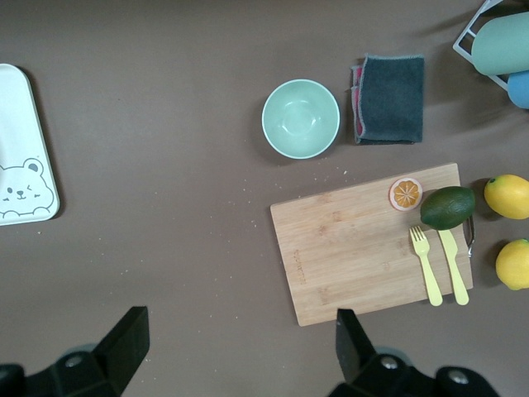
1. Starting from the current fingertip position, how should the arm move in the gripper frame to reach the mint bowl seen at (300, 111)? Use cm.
Right by 7.0 centimeters / up by 16.2 centimeters / forward by 38.1 centimeters.
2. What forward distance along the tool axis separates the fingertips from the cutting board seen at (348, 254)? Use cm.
Around 39.7 centimeters.
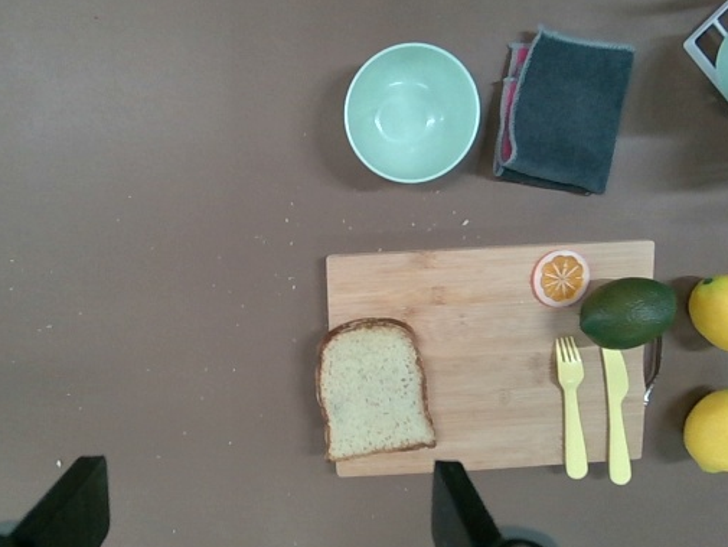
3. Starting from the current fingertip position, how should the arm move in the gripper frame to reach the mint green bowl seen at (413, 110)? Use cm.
Right by 10.9 centimeters / up by 16.8 centimeters / forward by 38.2 centimeters.
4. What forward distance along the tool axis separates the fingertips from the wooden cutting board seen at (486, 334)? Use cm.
Around 39.7 centimeters.
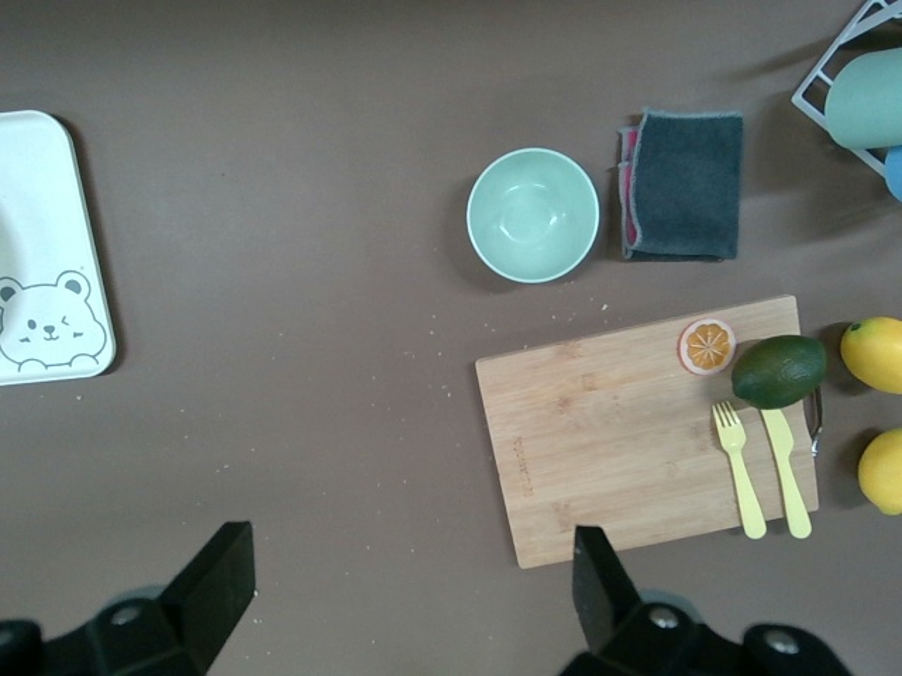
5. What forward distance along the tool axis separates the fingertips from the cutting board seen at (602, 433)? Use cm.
Around 39.3 centimeters.
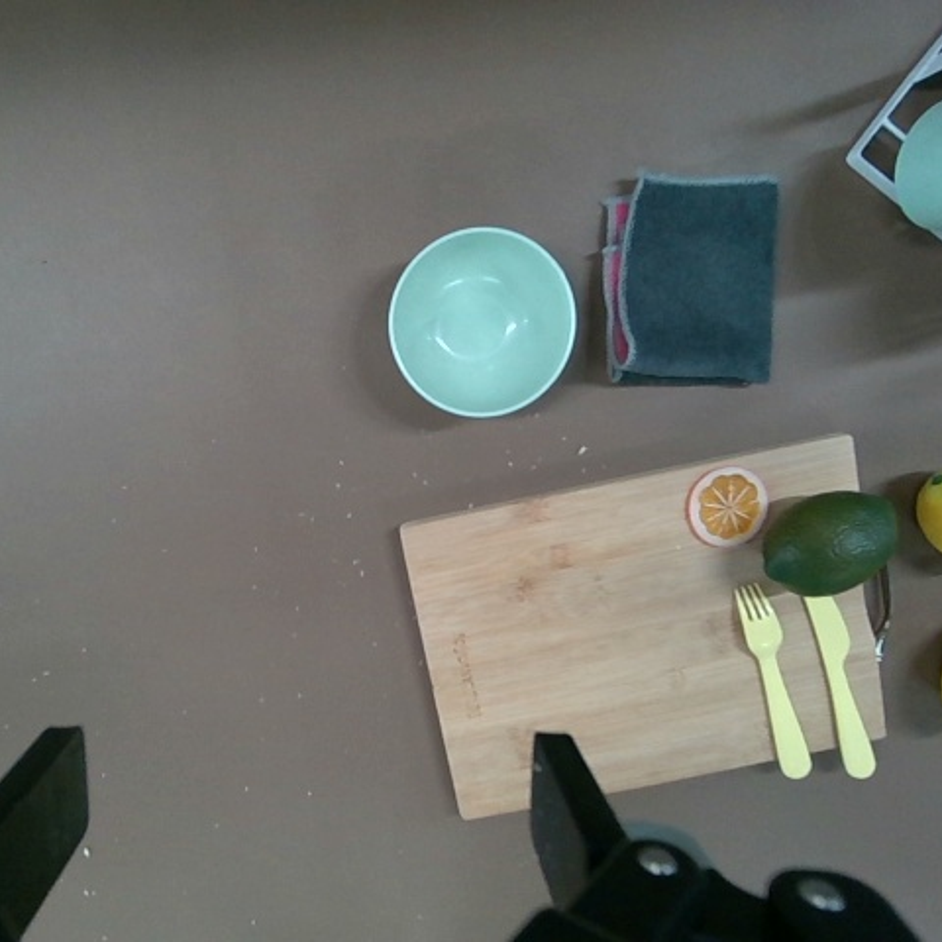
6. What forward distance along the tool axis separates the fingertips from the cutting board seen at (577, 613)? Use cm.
Around 38.1 centimeters.
